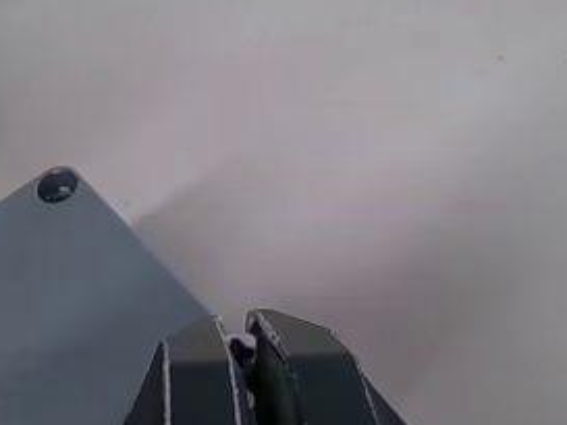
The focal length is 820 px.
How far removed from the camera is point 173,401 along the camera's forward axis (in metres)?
0.073

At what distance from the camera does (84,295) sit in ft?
0.419

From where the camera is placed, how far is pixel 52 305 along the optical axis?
0.415 ft

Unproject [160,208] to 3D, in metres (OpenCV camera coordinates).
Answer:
(-0.031, -0.001, 0.203)

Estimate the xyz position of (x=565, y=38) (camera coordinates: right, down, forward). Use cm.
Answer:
(7.3, -4.5, 23.0)

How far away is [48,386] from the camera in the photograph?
118mm

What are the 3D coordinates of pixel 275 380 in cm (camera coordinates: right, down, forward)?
(-0.1, 1.6, 7.9)

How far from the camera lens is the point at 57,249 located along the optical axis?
135 mm

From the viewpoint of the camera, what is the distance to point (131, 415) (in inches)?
2.87

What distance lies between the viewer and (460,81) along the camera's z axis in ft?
0.729

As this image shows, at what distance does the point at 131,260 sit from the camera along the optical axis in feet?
0.437

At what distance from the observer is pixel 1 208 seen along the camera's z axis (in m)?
0.143
